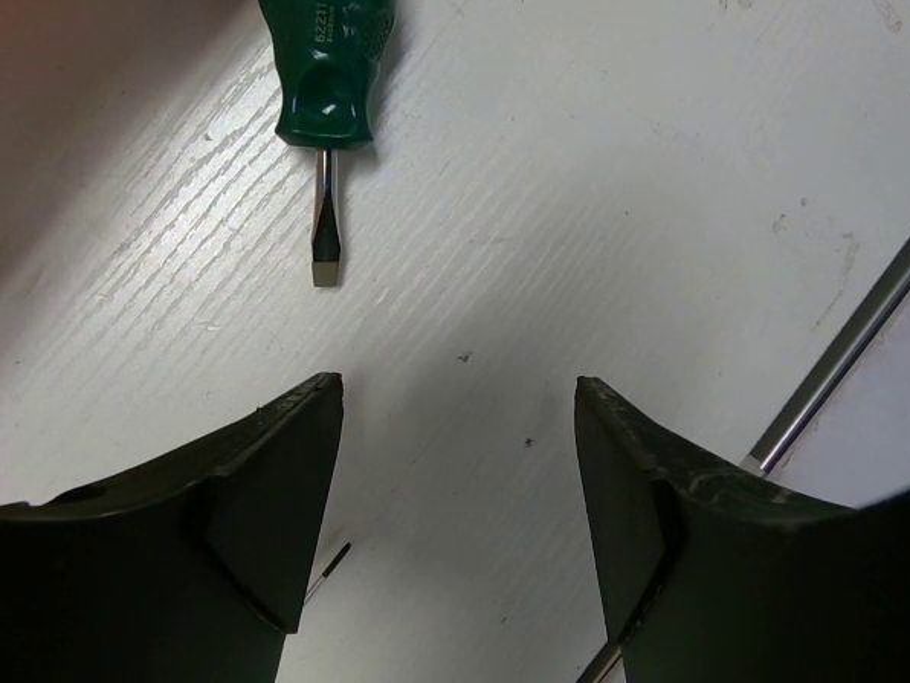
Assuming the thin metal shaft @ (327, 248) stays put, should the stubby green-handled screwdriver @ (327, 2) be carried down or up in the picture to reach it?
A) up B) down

B)

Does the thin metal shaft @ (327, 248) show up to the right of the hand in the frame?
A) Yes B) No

B)

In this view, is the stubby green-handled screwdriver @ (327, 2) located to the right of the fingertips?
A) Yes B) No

B)

